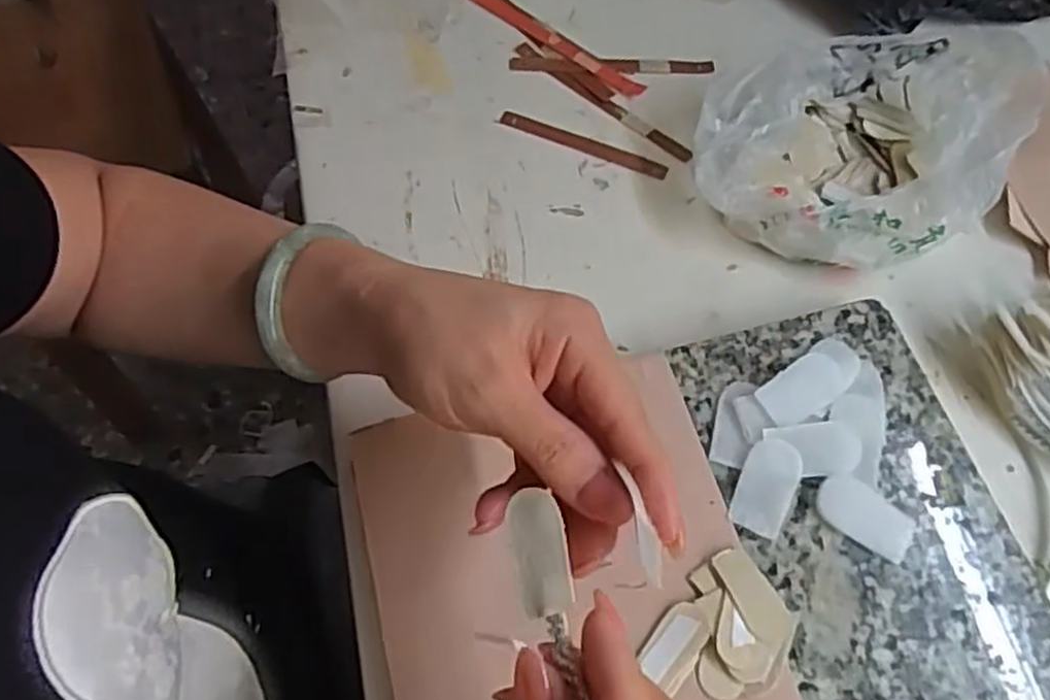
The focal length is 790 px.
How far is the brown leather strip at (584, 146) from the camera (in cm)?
48.9
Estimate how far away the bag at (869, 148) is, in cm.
45.4
